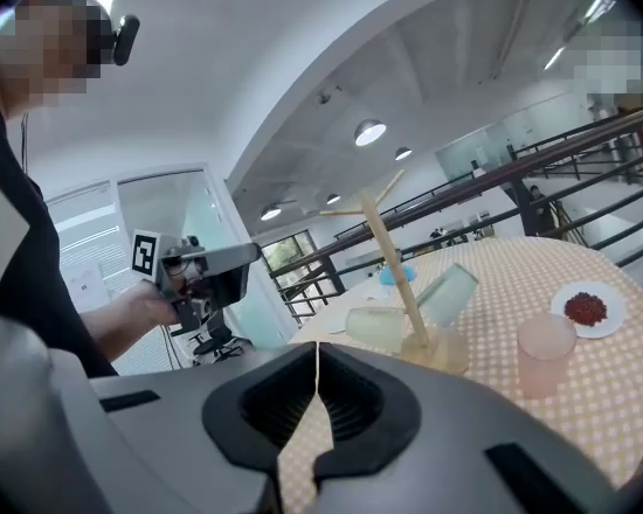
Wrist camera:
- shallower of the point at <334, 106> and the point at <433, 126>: The point at <334, 106>
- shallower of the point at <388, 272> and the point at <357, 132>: The point at <388, 272>
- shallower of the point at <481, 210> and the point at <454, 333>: The point at <454, 333>
